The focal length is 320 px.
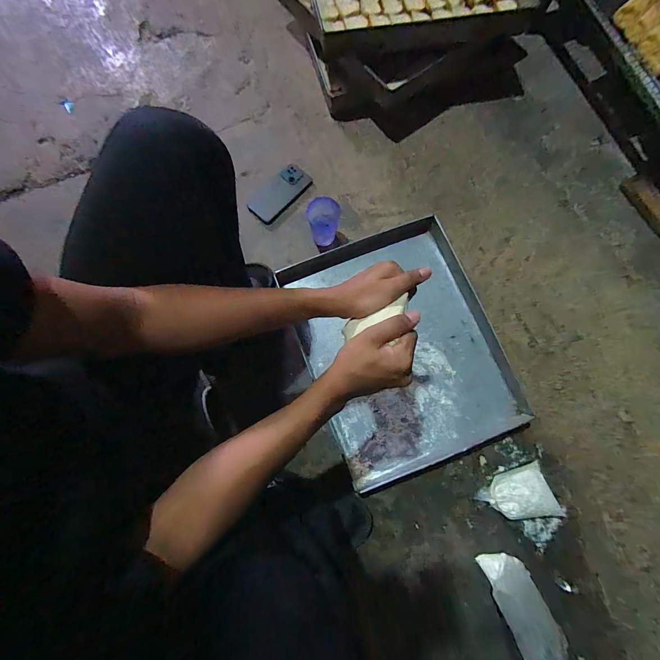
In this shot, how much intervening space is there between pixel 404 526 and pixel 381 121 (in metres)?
1.115

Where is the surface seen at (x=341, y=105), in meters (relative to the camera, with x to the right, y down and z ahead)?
(0.031, -0.601, 0.856)

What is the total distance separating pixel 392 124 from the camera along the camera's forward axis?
1018 mm

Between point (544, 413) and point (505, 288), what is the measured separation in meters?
0.305

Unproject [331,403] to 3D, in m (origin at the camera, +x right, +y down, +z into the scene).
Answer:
(0.002, 0.088, 0.380)

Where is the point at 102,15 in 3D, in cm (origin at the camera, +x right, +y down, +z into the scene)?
(-69.6, -96.1, 98.0)

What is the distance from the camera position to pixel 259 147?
0.883m

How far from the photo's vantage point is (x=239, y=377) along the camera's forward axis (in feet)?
2.441

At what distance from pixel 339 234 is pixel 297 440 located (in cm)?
59.1

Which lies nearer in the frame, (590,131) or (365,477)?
(365,477)

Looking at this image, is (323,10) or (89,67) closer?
(323,10)

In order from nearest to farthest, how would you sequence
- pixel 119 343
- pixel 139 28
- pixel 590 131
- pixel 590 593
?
pixel 119 343 → pixel 590 593 → pixel 590 131 → pixel 139 28

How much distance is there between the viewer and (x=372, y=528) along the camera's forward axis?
672mm

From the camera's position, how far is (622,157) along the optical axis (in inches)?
33.63

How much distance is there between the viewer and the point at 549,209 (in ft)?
2.775

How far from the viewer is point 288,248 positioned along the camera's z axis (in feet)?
2.663

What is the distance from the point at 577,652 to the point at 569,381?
1.782ft

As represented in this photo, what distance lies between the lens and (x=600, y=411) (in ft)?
2.451

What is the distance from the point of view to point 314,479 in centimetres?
68.8

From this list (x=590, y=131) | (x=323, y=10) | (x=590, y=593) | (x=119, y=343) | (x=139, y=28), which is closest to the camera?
(x=119, y=343)

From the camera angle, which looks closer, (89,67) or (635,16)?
(635,16)

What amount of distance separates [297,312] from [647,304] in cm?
92.5

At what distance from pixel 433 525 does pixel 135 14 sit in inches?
65.09
